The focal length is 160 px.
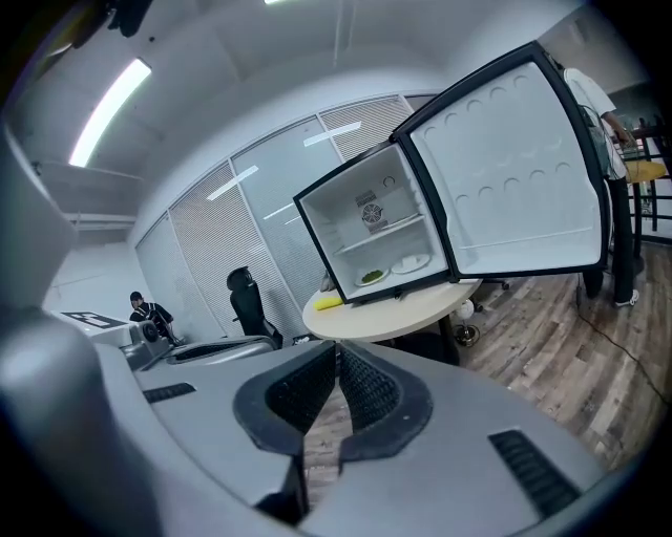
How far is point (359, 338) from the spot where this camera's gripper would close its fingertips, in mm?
366

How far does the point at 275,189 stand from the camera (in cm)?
149.9

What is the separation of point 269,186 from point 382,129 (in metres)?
1.41

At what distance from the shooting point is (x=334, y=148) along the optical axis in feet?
4.76

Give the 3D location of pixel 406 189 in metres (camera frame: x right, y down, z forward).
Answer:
(0.284, -0.311, 0.583)

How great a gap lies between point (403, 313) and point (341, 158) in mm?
1630

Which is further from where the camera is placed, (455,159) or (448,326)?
(448,326)

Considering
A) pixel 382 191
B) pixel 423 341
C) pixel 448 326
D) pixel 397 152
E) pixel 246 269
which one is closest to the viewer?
pixel 397 152

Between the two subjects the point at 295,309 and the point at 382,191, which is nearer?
the point at 382,191

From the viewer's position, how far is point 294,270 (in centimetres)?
161.5

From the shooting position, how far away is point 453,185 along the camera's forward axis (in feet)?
1.01

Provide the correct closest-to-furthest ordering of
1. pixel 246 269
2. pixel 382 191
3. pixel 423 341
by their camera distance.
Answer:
pixel 382 191 → pixel 423 341 → pixel 246 269

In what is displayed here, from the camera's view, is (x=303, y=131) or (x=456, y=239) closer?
(x=456, y=239)

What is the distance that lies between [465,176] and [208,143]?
260.4cm

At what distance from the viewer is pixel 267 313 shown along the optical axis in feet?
5.54

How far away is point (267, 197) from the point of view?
150.8cm

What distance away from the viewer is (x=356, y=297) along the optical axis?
0.59 metres

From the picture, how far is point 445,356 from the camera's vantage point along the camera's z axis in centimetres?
87.0

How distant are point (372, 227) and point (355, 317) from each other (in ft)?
1.29

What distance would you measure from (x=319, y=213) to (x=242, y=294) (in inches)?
39.76

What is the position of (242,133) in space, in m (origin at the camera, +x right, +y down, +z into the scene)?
(-1.121, -1.550, 1.378)

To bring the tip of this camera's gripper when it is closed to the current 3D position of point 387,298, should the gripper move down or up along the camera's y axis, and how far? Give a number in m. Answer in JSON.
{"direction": "down", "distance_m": 0.070}

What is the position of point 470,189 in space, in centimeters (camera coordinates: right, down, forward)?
(30.6, -17.4, 27.9)

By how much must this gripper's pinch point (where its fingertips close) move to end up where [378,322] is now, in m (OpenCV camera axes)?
(0.131, 0.121, 0.349)

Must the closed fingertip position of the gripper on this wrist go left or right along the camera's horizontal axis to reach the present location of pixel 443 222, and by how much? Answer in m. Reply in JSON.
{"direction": "right", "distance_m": 0.289}

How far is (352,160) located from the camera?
0.44 meters

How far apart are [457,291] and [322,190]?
0.55m
